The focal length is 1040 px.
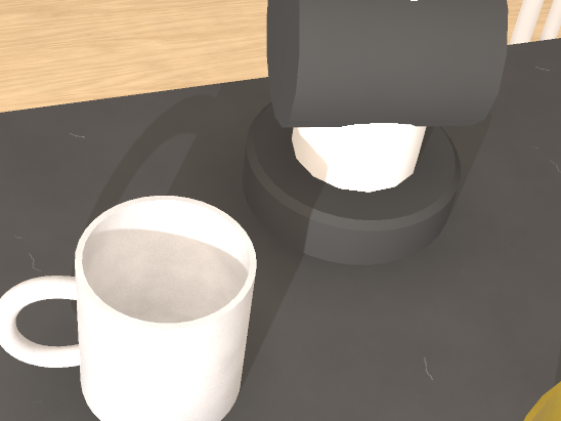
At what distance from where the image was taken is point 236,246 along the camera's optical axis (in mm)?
472

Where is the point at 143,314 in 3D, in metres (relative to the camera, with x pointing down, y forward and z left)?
(0.053, 0.528, 0.069)

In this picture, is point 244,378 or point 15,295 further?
point 244,378

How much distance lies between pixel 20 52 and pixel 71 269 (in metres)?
1.31

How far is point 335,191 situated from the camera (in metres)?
0.56

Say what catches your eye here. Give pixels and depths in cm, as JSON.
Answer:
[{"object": "mug", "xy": [154, 283], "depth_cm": 51.4}]

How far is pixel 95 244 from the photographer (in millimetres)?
465

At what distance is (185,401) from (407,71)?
187mm

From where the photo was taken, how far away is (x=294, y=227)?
563 mm

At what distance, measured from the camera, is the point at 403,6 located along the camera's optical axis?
49.0 centimetres

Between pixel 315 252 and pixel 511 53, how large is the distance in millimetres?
260

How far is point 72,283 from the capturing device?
0.45 metres

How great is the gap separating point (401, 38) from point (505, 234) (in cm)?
16.5

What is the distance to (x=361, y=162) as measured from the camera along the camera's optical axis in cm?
55.1

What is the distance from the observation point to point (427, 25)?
493 mm

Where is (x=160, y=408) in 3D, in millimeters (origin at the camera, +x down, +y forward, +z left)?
(88, 461, 54)
